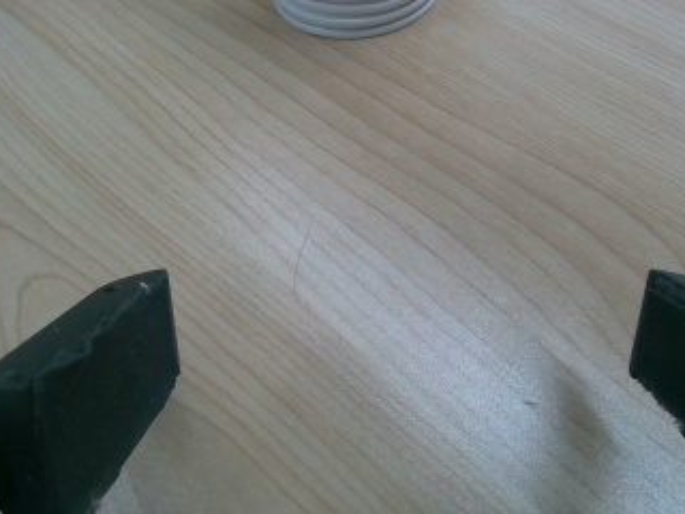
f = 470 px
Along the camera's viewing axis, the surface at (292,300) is 0.129 metres out.
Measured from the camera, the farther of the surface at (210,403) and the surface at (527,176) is the surface at (527,176).
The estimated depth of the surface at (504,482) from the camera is 0.101 metres.
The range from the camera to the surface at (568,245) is 0.129 metres.
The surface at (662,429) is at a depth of 0.103 metres.
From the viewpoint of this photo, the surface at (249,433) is 0.112 metres away.
